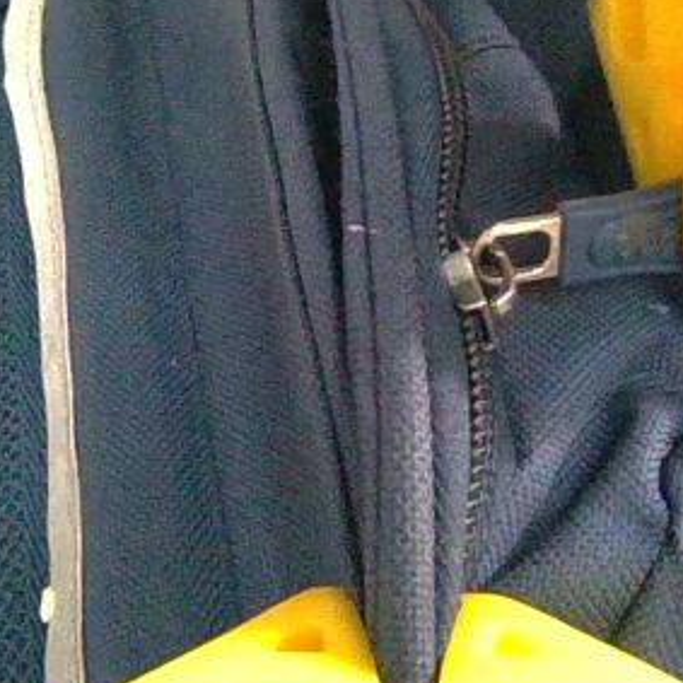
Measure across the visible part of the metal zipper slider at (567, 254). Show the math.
Actual span ≈ 2.8 cm
Edges: (456, 291), (680, 218)
Span in the image = √((680 − 456)² + (291 − 218)²) = 236 px
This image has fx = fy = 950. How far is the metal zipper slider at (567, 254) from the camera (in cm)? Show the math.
Depth = focal length × actual span ÷ span in the image = 950 × 2.8 ÷ 236 = 11.3 cm
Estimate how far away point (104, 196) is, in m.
0.148
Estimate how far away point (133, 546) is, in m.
0.121
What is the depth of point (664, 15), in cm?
10.8
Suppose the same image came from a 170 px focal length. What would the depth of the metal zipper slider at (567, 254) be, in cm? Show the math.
Depth = focal length × actual span ÷ span in the image = 170 × 2.8 ÷ 236 = 2.0 cm
